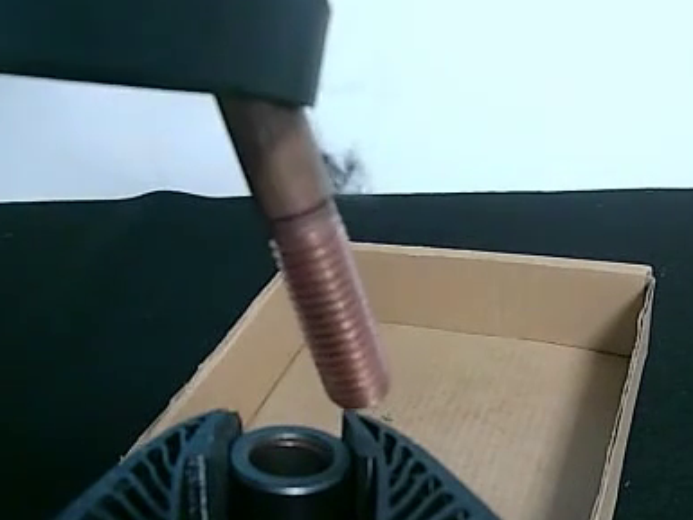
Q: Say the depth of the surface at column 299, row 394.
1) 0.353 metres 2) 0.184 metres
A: 1)
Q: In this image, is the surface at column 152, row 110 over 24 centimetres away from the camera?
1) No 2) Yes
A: 2)
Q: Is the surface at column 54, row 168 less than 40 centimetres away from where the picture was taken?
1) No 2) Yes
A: 1)
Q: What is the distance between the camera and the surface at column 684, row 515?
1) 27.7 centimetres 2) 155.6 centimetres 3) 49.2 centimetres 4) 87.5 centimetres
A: 1)
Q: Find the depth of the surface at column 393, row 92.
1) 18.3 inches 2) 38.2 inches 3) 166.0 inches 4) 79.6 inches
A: 1)
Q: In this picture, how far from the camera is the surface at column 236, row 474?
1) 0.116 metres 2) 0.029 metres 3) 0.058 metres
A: 1)
